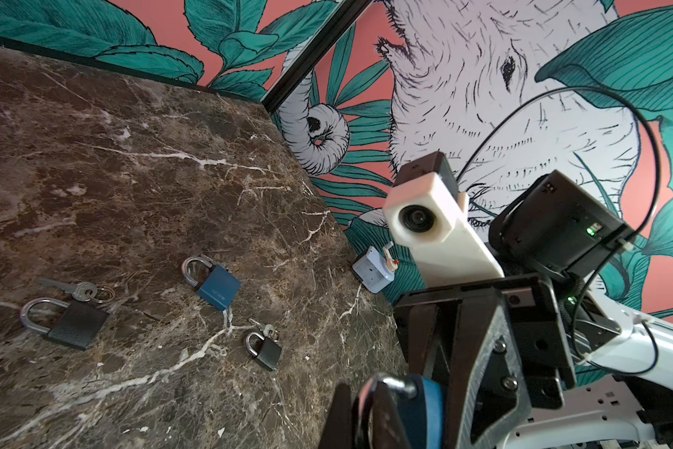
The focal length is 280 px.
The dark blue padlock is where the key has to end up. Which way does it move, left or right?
right
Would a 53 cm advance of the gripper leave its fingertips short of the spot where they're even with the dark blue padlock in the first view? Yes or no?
no
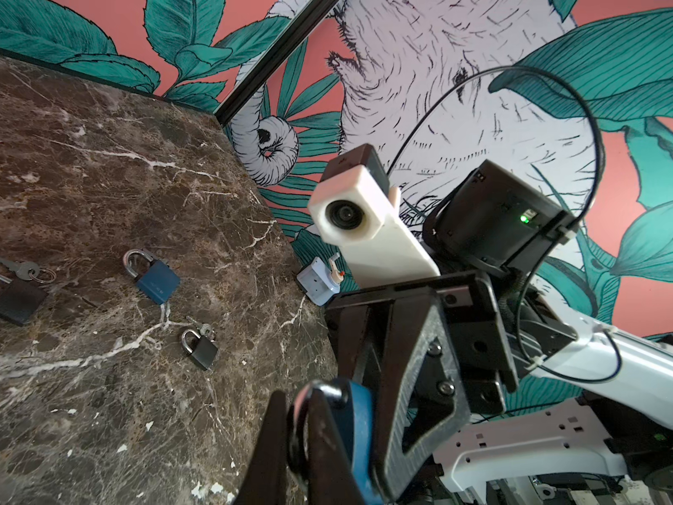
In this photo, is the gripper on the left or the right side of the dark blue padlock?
right
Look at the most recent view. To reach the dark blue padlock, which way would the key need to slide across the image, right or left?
right
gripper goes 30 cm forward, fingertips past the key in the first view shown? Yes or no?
yes
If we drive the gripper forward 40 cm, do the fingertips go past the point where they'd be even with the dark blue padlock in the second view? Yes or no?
yes
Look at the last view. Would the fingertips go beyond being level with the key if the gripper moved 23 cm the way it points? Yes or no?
yes
